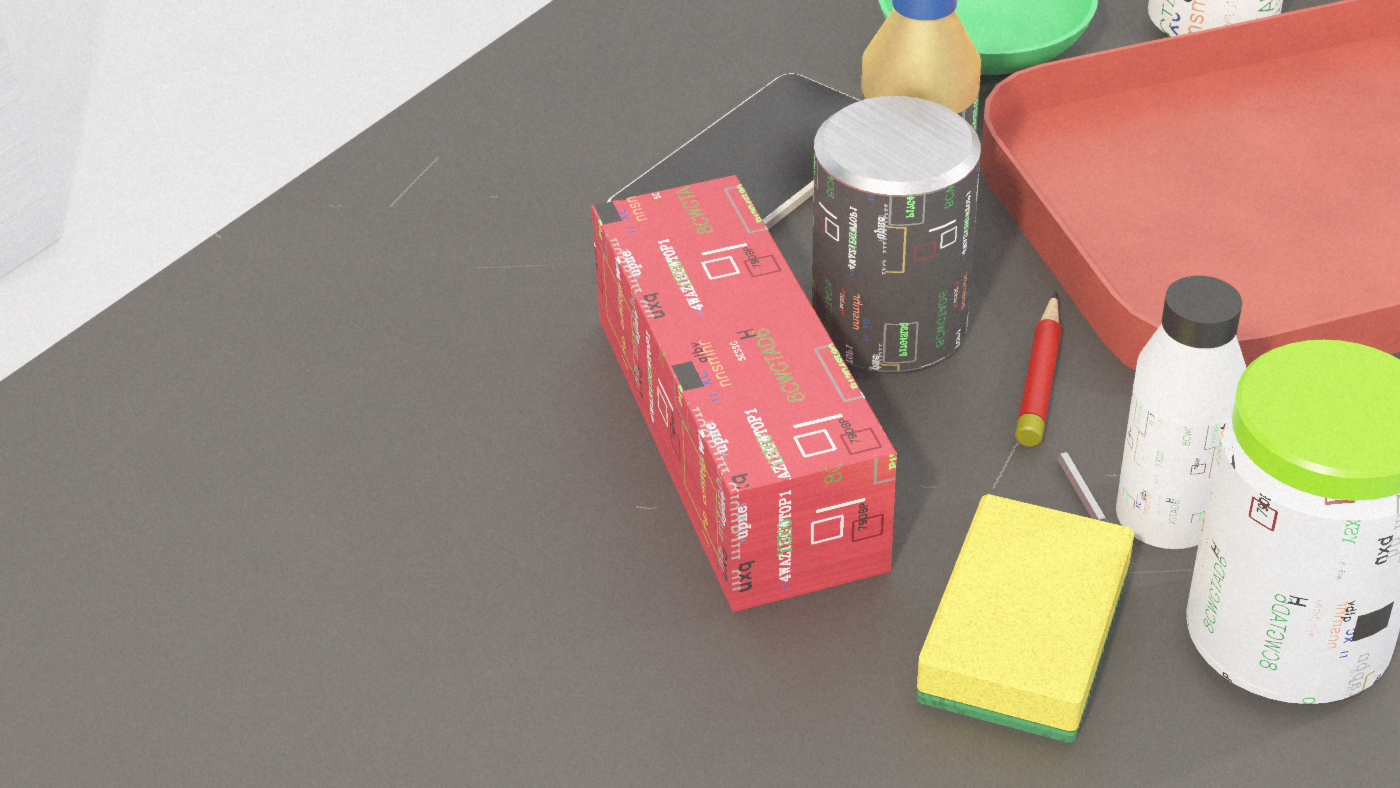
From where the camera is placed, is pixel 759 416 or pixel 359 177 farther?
pixel 359 177

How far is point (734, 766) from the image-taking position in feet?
2.760

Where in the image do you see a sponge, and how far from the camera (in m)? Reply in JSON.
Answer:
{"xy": [1025, 618], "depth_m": 0.859}

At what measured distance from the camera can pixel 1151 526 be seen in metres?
0.918

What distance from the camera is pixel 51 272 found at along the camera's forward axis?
2.561m

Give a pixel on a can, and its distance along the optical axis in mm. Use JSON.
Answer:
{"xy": [894, 231], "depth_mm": 951}

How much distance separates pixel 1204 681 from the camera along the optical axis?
86.8 centimetres

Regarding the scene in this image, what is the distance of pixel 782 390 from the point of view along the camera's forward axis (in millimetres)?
898

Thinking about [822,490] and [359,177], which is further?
[359,177]

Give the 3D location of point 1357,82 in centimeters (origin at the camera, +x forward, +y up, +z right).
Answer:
(117.5, 16.9, 35.6)

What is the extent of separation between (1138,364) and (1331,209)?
0.262 meters

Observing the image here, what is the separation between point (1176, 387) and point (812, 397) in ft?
0.482

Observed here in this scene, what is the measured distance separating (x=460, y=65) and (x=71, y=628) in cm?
43.8

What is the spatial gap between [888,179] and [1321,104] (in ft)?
1.115

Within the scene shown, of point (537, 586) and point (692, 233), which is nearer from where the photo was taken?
point (537, 586)

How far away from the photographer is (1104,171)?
1.120 metres

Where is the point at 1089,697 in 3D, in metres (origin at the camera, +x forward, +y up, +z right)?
(0.863, -0.121, 0.155)

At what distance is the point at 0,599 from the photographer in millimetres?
917

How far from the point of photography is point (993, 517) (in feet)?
2.958
